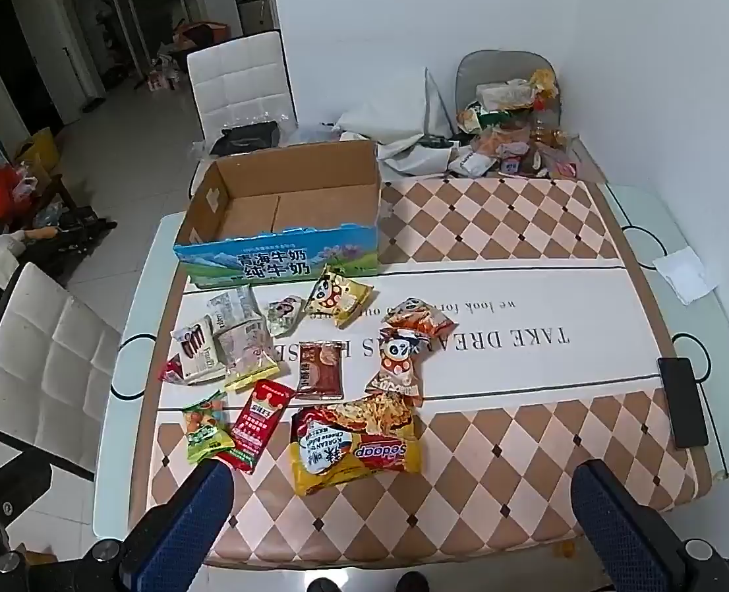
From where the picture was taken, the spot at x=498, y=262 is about 684 mm away.
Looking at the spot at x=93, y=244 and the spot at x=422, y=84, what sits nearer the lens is the spot at x=422, y=84.
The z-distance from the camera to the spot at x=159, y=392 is 592 mm.
